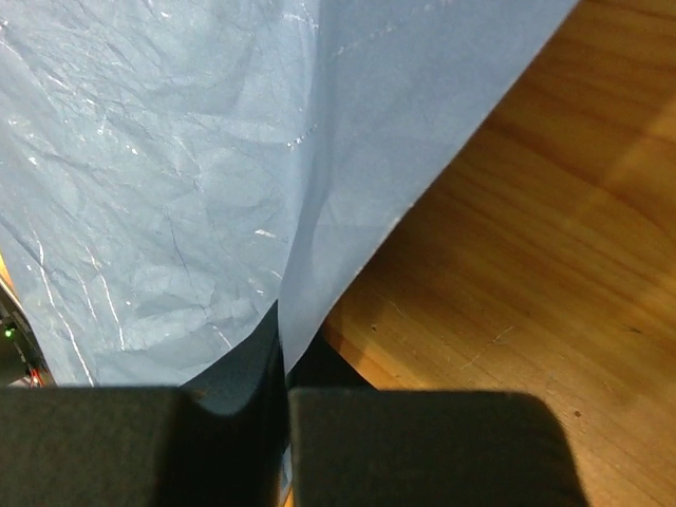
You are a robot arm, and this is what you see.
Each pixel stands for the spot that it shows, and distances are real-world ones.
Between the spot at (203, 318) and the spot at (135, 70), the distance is 91 millimetres.
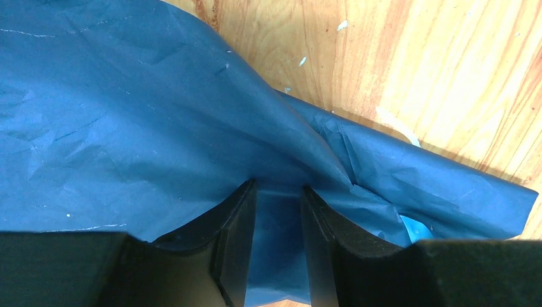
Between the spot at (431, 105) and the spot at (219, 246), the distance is 107 millimetres.
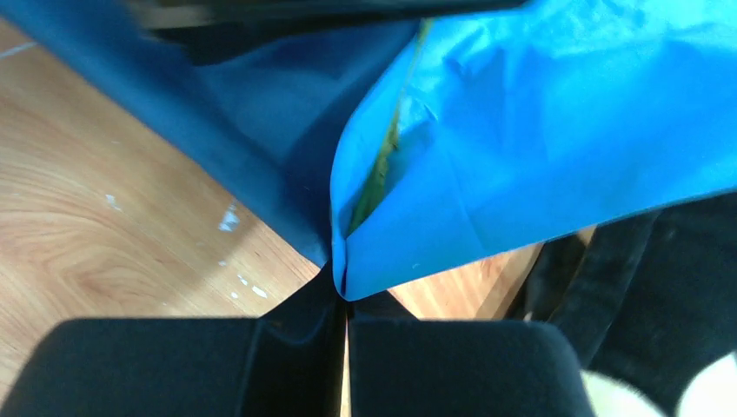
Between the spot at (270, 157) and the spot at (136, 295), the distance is 80 millimetres.
